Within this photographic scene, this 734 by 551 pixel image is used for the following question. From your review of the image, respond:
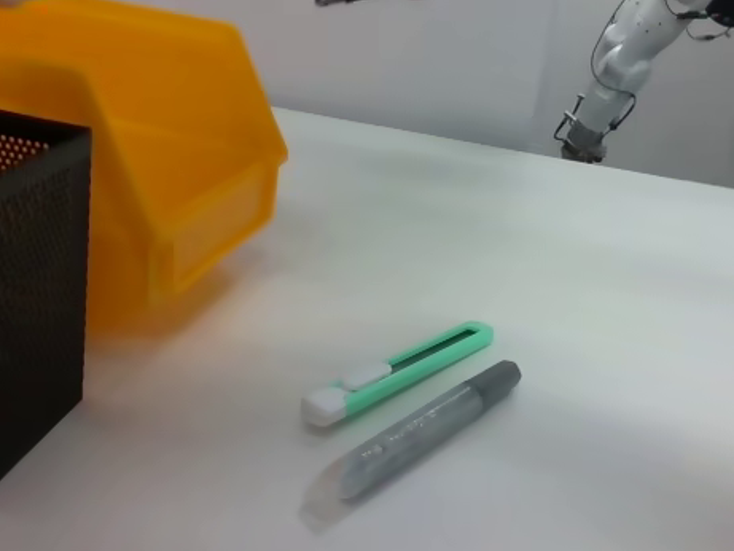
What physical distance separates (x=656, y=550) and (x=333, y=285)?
22.1 centimetres

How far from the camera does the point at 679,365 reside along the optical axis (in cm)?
47.1

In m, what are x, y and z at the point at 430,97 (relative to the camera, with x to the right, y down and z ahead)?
(0.055, -0.153, 0.828)

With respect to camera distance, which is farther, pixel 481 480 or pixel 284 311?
pixel 284 311

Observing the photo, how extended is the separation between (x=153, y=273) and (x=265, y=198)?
4.56 inches

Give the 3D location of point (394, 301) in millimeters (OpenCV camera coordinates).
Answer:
(14, 13, 496)

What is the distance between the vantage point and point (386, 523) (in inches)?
13.13

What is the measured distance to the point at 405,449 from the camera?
0.358 m

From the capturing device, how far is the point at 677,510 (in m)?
0.362

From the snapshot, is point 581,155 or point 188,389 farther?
point 581,155

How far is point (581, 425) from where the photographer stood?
1.339 feet

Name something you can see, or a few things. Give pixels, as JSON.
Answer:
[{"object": "bin", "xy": [142, 166]}]

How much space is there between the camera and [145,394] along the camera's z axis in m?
0.388

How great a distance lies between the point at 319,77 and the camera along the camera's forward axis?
2.739 ft

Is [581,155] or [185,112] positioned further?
[581,155]

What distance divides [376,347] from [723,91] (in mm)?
2053

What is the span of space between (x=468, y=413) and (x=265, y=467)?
0.284 ft

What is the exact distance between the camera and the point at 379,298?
49.8 cm
